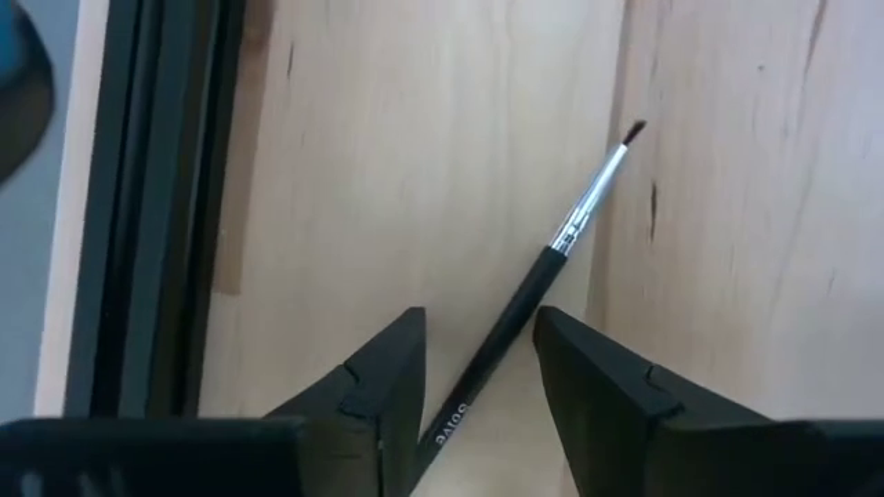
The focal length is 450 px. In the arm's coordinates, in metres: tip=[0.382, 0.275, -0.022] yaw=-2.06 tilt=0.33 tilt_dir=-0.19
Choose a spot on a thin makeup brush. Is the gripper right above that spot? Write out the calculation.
Thin makeup brush: at (547, 265)
Going straight down, the gripper lands at: (486, 330)
Gap right in the picture ≈ 0.013 m
Gap up in the picture ≈ 0.017 m
Picture right, in the arm's axes = (cos(yaw), sin(yaw)) = (cos(-2.06), sin(-2.06)) = (-0.470, -0.883)
Picture up, in the arm's axes = (-sin(yaw), cos(yaw)) = (0.883, -0.470)
Move = gap right × picture right + gap up × picture up = 0.013 × (-0.470, -0.883) + 0.017 × (0.883, -0.470) = (0.009, -0.019) m
New position = tip + move = (0.382, 0.275) + (0.009, -0.019) = (0.391, 0.256) m
Length of the move = √(0.009² + (-0.019)²) = 0.021 m
Lined up (within 0.02 m)? 0.021 ≥ 0.02, so no
